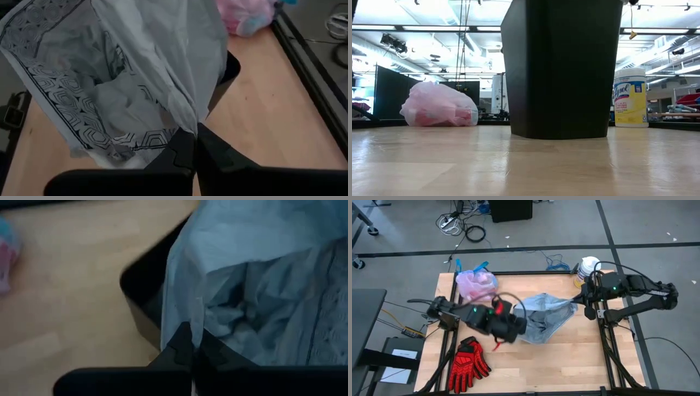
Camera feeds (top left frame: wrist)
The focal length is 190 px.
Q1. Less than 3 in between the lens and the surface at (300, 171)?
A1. yes

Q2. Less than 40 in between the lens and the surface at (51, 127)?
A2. yes

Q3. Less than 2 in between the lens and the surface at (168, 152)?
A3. no

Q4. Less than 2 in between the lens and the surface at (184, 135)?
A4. no

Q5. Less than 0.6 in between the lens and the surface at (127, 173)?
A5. no

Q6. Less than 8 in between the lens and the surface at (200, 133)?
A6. yes

